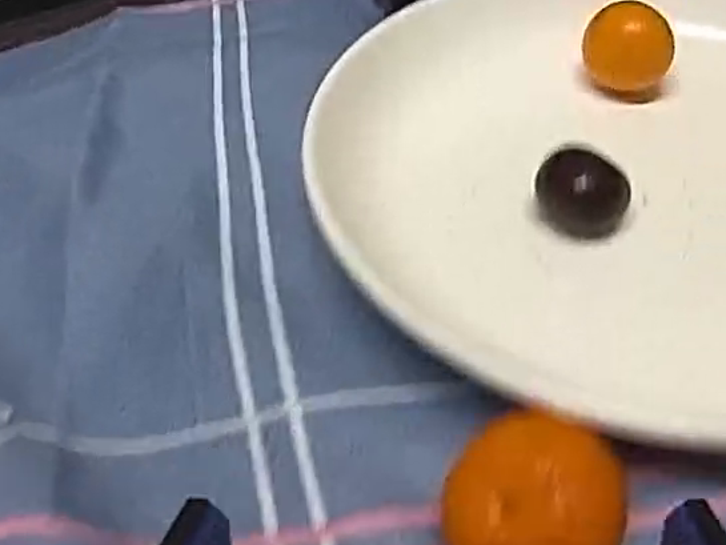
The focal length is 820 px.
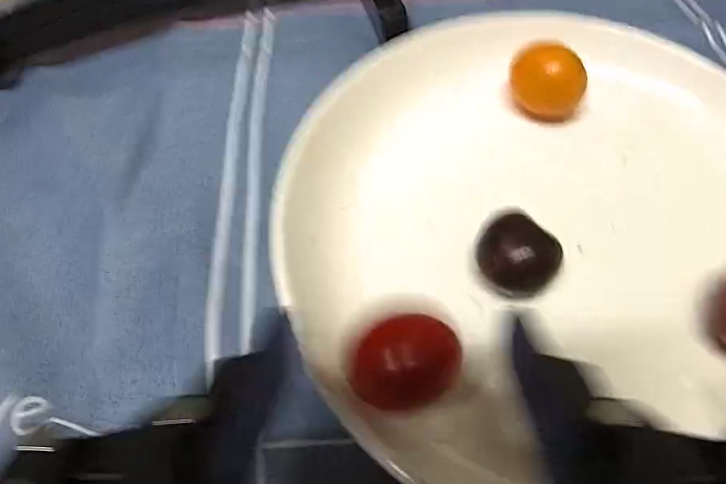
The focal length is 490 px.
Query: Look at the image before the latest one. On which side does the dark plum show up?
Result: right
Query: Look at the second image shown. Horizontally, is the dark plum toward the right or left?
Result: right
